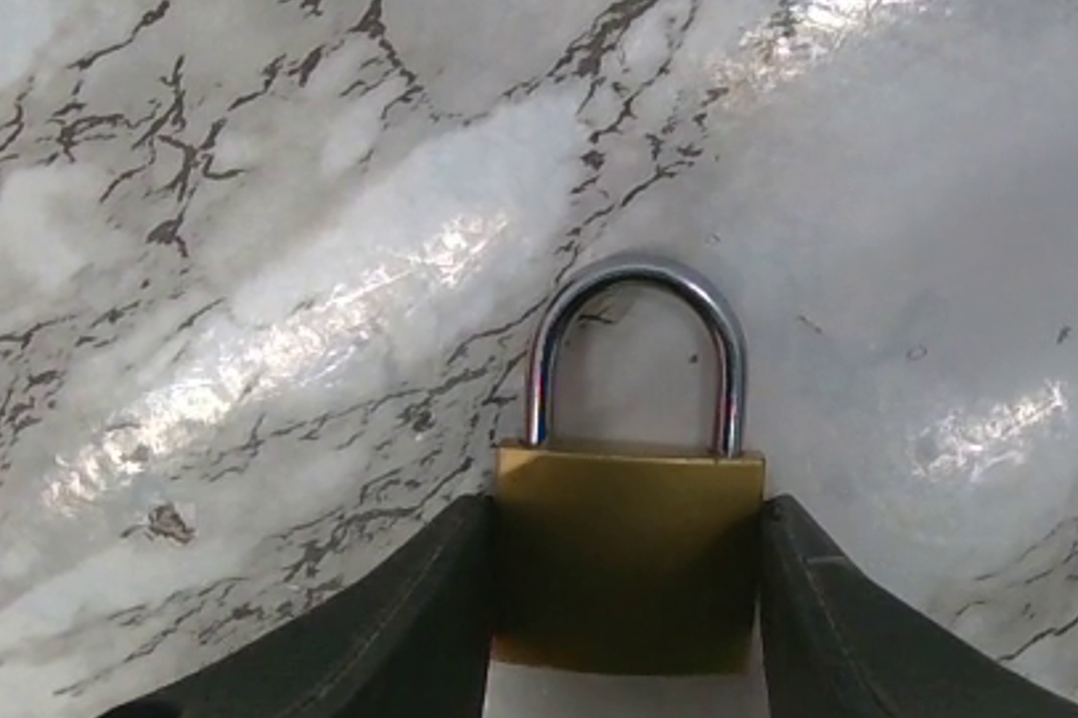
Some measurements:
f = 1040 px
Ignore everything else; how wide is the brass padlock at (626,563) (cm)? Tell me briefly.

The real width of the brass padlock at (626,563) is roughly 3.7 centimetres.

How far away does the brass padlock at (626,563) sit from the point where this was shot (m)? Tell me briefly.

The distance between the lens and the brass padlock at (626,563) is 0.144 metres.

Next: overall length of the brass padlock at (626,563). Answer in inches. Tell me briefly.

The real-world length of the brass padlock at (626,563) comes to approximately 2.3 inches.

